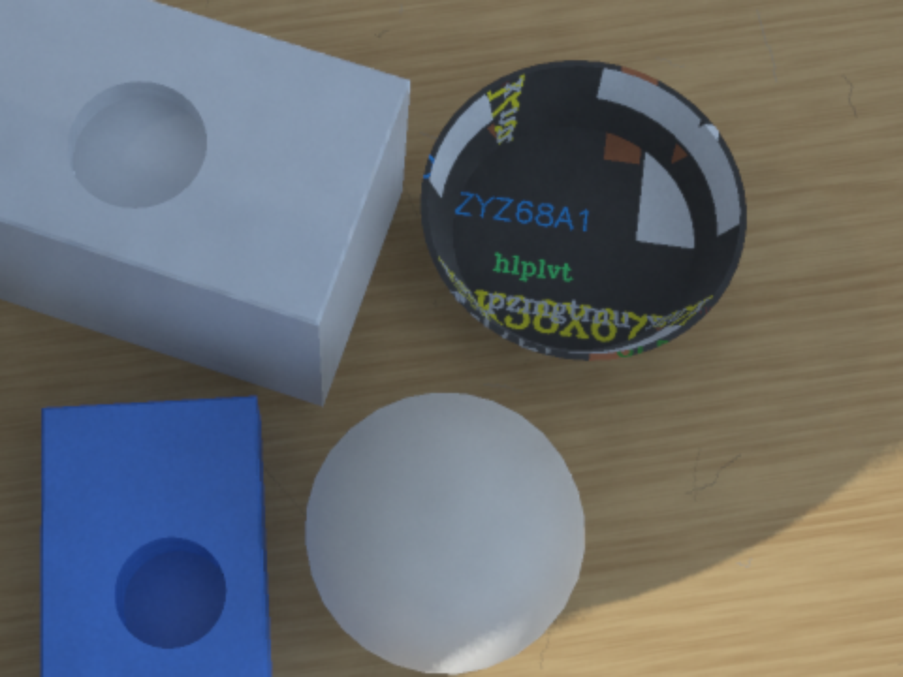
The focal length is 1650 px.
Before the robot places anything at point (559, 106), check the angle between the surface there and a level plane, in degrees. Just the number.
69
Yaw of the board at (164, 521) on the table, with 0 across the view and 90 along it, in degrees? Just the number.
86
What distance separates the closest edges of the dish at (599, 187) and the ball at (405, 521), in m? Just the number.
0.012
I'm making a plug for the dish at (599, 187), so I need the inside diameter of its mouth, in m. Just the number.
0.048
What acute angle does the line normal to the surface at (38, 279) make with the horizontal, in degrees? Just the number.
0
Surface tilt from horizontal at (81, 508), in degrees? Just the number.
0
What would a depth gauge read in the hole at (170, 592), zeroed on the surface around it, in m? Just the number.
0.010
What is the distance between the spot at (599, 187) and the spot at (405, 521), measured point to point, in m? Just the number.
0.080
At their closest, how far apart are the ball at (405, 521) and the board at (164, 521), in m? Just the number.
0.007
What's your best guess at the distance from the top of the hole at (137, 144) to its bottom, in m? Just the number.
0.005
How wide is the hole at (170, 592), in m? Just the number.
0.016
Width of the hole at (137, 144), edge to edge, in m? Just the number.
0.020
